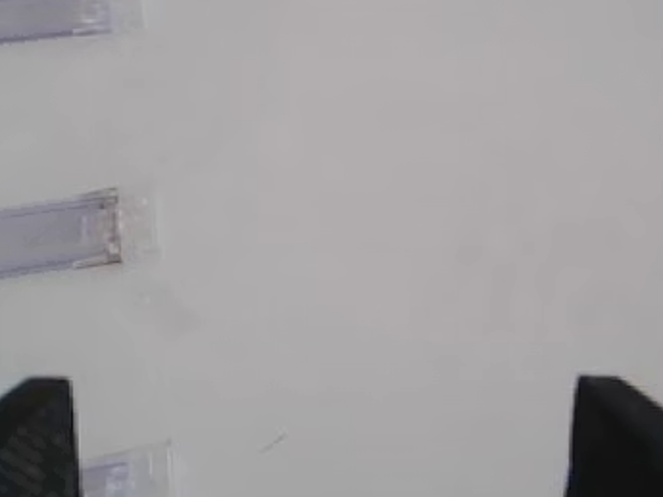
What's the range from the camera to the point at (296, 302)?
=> 13.9 inches.
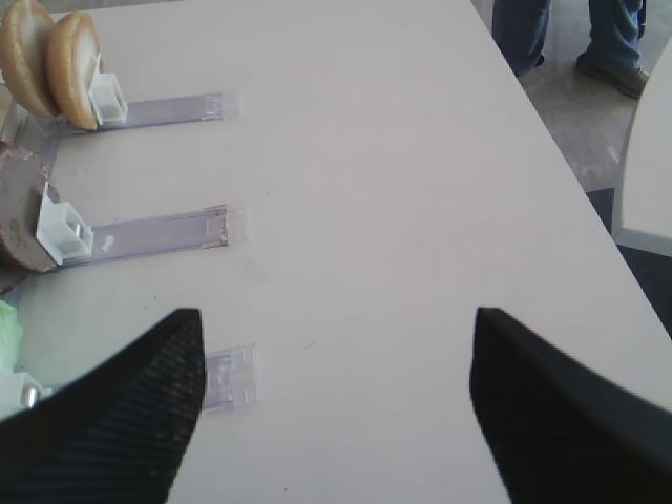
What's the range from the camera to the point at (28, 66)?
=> 13.8 inches.
